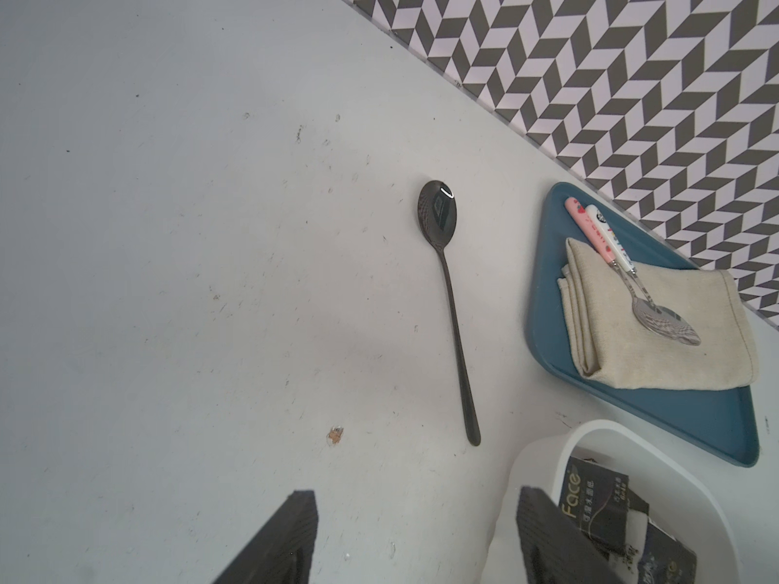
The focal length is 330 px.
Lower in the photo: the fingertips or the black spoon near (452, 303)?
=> the fingertips
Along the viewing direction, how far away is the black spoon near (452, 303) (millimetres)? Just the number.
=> 281
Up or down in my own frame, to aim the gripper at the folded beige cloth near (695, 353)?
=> down
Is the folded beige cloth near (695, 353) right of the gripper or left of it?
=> right
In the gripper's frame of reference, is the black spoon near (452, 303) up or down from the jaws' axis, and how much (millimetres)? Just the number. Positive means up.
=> -37
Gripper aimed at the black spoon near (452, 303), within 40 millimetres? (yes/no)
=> no
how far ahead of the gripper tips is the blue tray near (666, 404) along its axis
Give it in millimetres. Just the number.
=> 194
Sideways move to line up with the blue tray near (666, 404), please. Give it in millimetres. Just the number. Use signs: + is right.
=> 277
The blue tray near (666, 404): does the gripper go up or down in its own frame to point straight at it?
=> down
